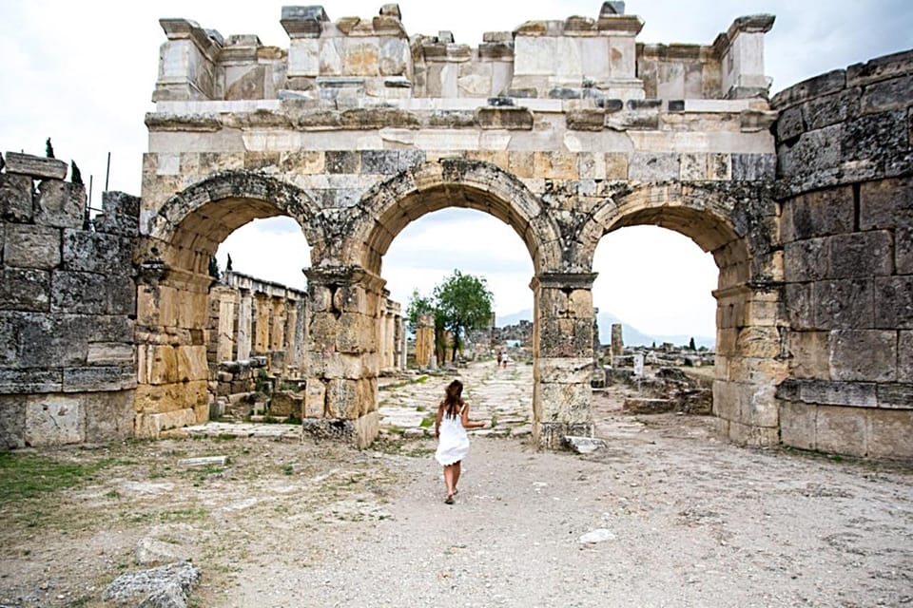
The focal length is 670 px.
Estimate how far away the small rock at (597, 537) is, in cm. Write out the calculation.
Opposite edges: (579, 542), (614, 533)
True size ≈ 28.3 cm
Size in the image = √((614 − 579)² + (542 − 533)²) = 36 px
Distance from the camera = focal length × true size ÷ size in the image = 670 × 28.3 ÷ 36 = 526.7 cm
